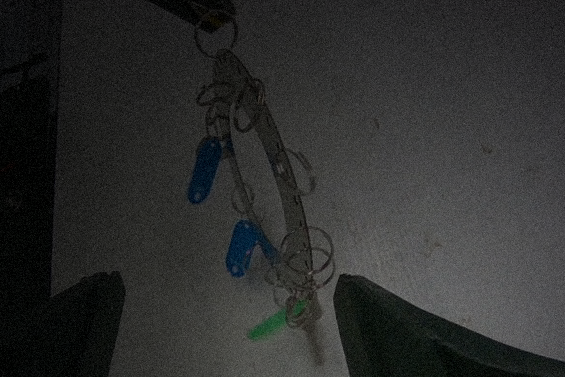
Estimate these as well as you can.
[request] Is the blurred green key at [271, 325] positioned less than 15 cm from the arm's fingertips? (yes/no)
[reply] no
